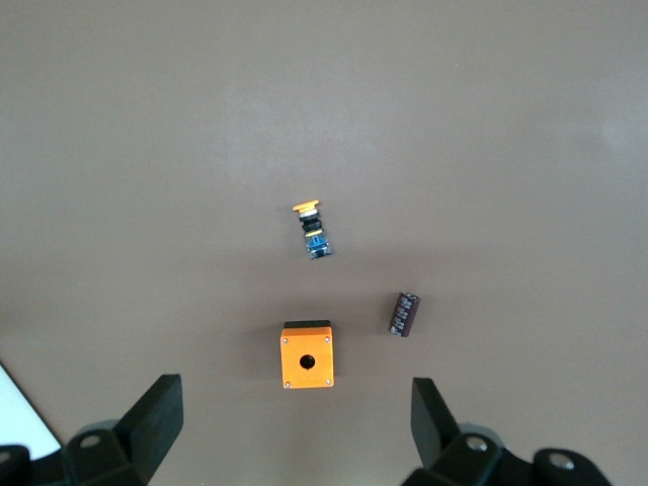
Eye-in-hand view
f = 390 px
What's the range from the camera to the point at (466, 406)? (in m)
0.630 meters
Is the point at (399, 161) in excess of 0.28 meters from the lens?
Yes
Is the point at (503, 48) nearer the camera than the point at (388, 470), or is it the reverse?
The point at (503, 48)
So how far away from us is the point at (367, 65) in this picture? (in m)
0.544 meters
